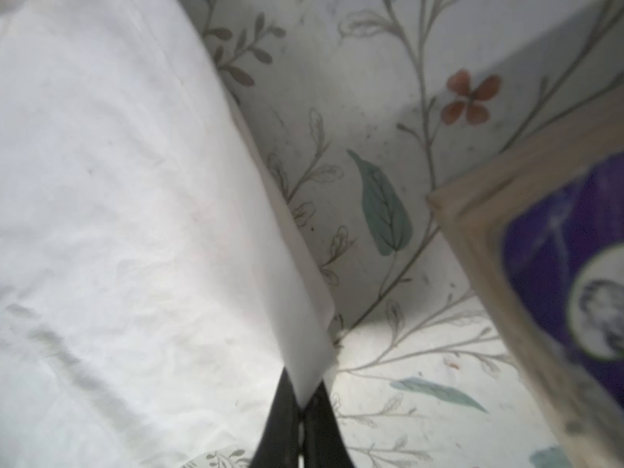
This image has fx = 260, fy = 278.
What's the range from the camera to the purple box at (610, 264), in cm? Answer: 5.0cm
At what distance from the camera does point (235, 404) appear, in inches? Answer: 5.4in
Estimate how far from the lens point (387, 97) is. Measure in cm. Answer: 7.6cm
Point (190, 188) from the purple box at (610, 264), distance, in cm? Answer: 11.5cm
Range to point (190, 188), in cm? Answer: 9.9cm
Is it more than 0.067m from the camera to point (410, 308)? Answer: yes
